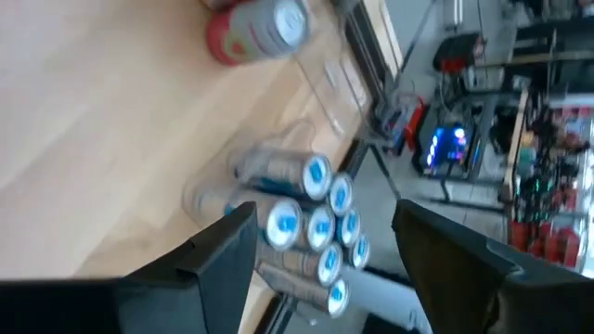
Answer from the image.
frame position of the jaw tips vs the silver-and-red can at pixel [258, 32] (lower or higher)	lower
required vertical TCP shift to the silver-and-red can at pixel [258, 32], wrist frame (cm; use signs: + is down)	-7.5
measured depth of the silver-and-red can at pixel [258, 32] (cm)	31.0
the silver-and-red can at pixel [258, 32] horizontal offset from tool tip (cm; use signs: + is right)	-4.9
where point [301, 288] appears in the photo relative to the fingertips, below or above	below
